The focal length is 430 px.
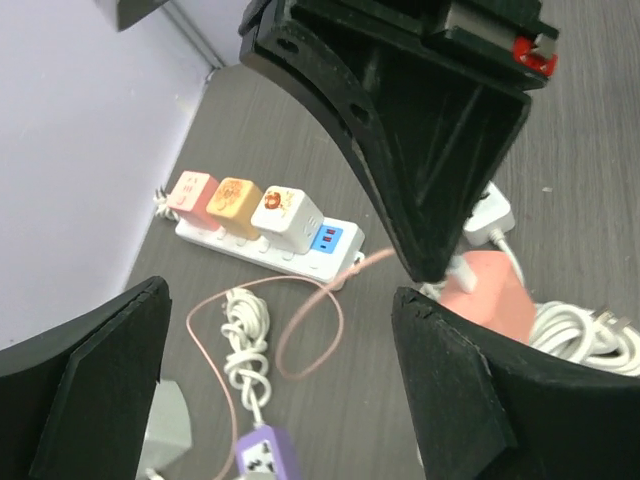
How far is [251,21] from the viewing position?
153 mm

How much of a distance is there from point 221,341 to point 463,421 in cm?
49.5

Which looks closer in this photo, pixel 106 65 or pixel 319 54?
pixel 319 54

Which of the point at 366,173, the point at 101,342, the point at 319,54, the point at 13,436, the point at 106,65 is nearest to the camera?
the point at 13,436

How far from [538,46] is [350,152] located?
0.238 ft

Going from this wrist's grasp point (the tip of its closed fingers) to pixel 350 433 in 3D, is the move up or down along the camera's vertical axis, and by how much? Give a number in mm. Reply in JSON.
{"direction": "down", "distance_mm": 172}

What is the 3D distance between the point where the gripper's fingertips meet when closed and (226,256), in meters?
0.49

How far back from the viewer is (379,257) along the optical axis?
1.647ft

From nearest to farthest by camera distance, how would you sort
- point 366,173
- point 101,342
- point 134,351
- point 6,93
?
point 101,342 → point 134,351 → point 366,173 → point 6,93

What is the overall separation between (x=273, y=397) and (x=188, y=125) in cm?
58.8

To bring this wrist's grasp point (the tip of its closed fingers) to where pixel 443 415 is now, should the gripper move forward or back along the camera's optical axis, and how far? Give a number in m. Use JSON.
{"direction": "back", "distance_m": 0.046}

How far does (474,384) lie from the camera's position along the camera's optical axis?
8.6 cm

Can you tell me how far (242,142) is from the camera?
2.401 feet

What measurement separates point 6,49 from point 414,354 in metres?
0.72

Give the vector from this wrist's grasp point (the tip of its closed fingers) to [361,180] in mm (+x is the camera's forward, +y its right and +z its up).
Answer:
(32, 31, 43)

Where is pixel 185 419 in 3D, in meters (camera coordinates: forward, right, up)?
(0.510, -0.163, -0.218)

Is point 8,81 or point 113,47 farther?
point 113,47

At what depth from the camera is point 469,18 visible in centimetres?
14.0

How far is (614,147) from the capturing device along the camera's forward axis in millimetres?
445

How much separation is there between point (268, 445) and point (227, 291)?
0.733ft

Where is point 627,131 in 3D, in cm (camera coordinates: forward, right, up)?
(44.7, 30.3, 10.7)

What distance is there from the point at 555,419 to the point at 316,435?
0.42m

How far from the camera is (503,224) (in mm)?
441

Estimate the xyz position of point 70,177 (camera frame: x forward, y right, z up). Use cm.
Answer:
(65.0, -39.2, 9.8)

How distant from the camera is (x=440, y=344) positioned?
0.342 ft

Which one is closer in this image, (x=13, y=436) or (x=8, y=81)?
(x=13, y=436)

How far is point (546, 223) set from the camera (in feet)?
1.44
